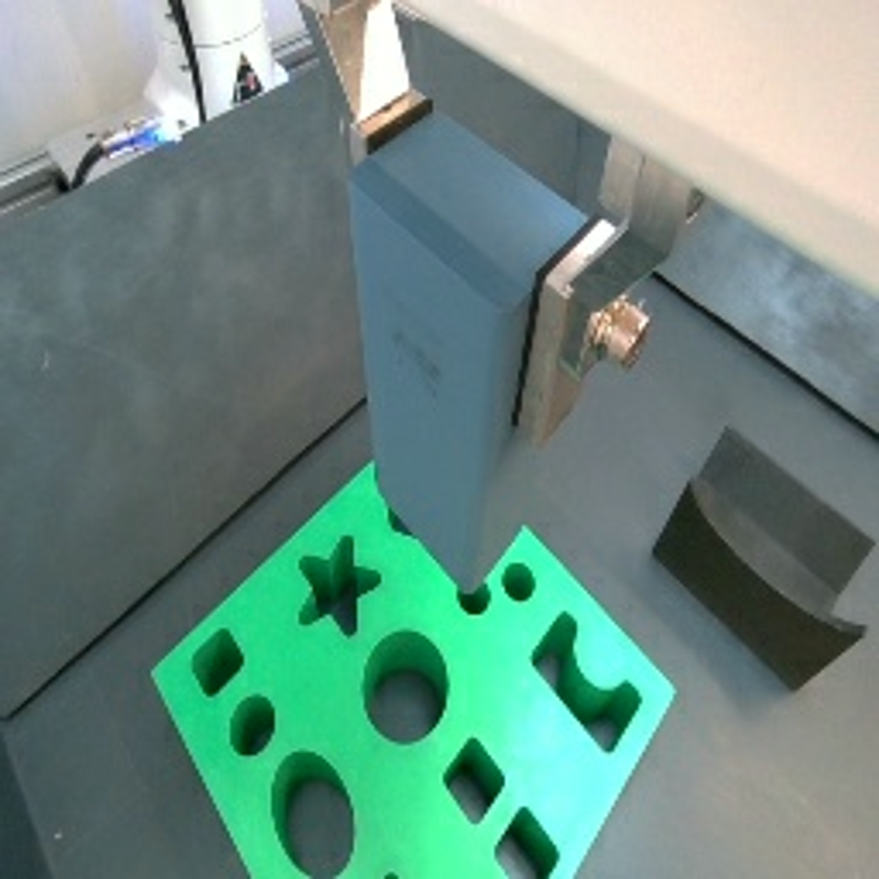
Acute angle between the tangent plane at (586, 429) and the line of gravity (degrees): 90
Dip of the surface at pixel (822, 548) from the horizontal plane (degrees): 52
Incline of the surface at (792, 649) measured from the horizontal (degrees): 90
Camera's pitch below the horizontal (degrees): 51
